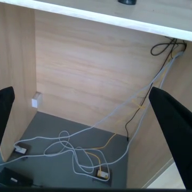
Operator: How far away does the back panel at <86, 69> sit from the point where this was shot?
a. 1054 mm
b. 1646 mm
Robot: a. 1054 mm
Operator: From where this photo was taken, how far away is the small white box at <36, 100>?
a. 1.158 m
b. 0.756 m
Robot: a. 1.158 m
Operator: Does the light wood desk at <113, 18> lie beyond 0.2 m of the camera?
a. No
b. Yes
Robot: b. Yes
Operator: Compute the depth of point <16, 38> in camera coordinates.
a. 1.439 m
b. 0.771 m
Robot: b. 0.771 m
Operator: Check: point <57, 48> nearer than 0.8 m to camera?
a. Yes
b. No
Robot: b. No
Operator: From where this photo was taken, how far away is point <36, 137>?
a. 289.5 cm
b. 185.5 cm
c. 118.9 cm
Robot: c. 118.9 cm
